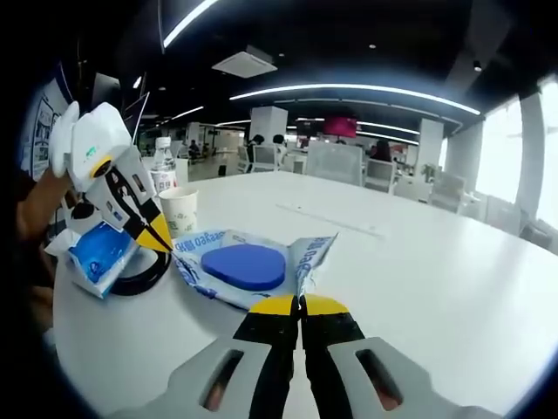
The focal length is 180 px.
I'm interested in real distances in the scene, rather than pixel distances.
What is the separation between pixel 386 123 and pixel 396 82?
67.60 inches

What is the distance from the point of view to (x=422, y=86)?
2.330 m

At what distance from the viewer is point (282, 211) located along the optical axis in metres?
0.472

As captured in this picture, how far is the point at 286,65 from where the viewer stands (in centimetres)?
274.7

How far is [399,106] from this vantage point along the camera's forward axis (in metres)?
3.618

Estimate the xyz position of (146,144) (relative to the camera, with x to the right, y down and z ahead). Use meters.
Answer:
(-4.459, -2.014, 3.854)

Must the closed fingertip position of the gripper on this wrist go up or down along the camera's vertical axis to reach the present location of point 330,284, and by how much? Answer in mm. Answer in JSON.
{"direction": "down", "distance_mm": 40}

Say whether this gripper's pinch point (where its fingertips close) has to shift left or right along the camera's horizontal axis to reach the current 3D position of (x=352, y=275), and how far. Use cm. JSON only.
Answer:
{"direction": "right", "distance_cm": 7.0}

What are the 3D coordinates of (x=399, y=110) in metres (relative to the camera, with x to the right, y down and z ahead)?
(2.717, -2.700, 3.813)

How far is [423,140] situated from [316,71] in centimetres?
331.6

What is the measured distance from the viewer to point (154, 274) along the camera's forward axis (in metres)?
0.178

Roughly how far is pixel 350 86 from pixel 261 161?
251.8 centimetres

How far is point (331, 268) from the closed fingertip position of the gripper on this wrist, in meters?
0.144

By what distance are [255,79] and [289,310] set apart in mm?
4643

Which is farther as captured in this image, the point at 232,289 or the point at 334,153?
the point at 334,153

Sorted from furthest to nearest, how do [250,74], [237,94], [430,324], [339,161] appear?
[237,94] > [250,74] > [339,161] > [430,324]

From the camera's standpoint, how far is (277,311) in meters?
0.087

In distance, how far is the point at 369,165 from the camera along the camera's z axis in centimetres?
242.9

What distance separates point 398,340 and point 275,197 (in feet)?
1.694

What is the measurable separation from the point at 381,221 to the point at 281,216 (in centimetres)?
27.7

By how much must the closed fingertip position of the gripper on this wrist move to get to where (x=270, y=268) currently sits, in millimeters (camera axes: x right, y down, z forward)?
(-39, 4, 62)

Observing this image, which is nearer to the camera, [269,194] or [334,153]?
[269,194]

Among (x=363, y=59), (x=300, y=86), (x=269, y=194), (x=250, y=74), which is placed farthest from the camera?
(x=300, y=86)

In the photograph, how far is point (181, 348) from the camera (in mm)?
107

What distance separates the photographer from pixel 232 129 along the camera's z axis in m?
4.791

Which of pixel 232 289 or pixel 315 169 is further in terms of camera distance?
pixel 315 169

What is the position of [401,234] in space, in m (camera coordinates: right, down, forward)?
(0.259, 0.055, 0.407)
